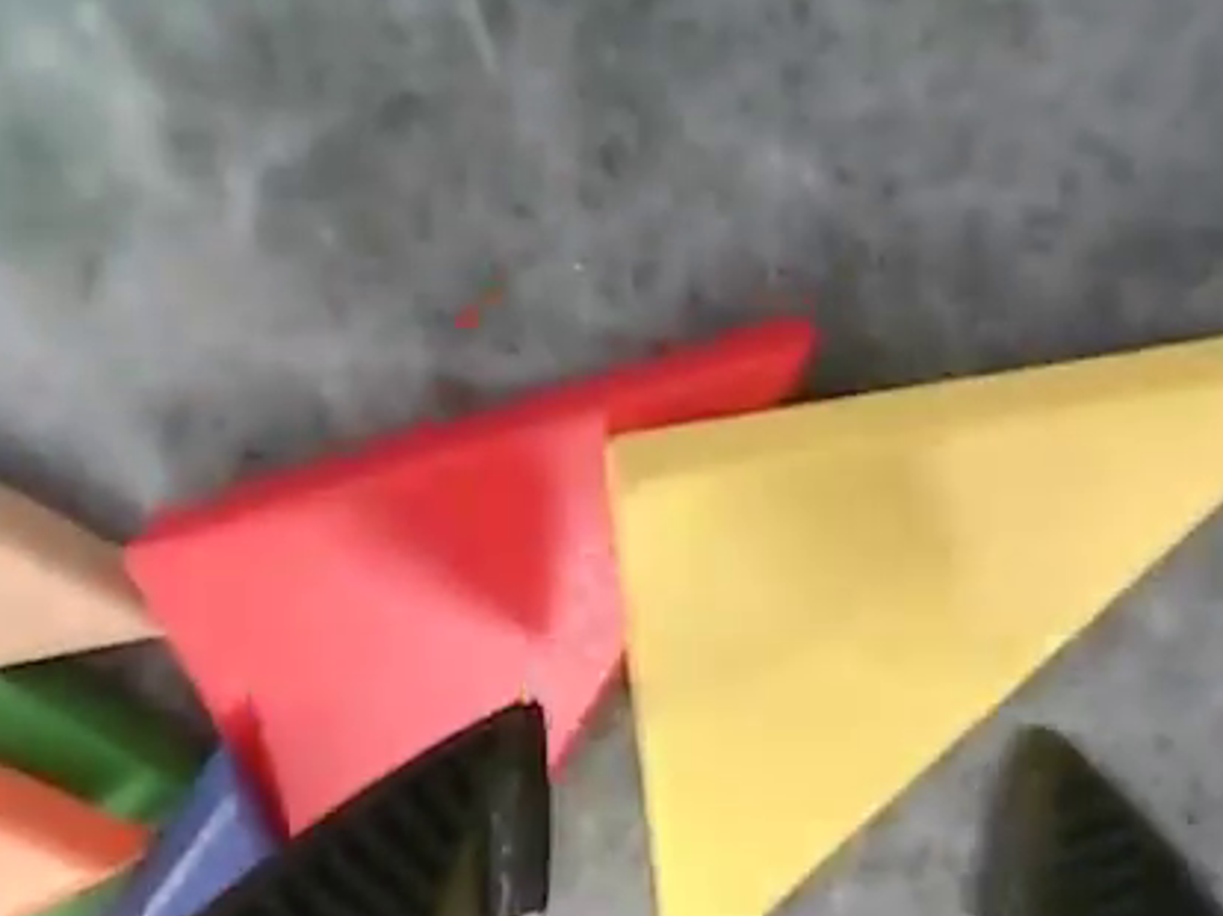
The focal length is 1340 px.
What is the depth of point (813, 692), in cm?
13.2
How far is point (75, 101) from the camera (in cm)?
12.7
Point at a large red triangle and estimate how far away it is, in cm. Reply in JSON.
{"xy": [355, 607], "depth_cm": 13.6}
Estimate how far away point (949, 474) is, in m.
0.120
